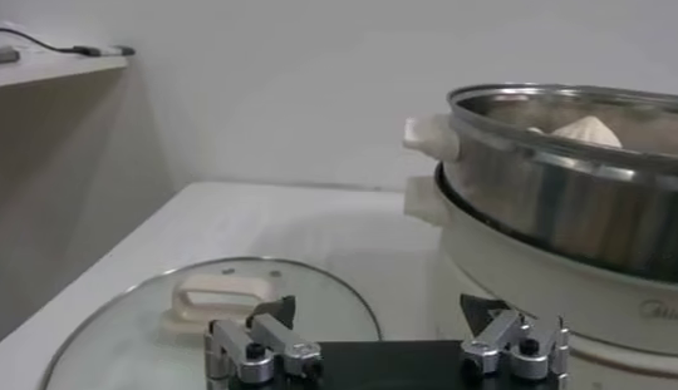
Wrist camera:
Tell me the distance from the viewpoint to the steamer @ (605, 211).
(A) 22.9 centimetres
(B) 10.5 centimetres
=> (A) 22.9 centimetres
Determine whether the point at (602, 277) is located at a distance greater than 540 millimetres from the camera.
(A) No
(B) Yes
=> (A) No
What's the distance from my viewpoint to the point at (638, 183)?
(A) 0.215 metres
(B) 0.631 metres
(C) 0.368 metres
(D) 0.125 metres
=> (A) 0.215 metres
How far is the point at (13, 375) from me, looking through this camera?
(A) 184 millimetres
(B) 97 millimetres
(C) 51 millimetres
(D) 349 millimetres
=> (D) 349 millimetres
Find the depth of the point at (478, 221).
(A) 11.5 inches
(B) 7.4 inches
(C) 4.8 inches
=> (A) 11.5 inches
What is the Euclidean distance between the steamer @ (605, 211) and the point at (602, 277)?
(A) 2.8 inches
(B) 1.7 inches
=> (B) 1.7 inches
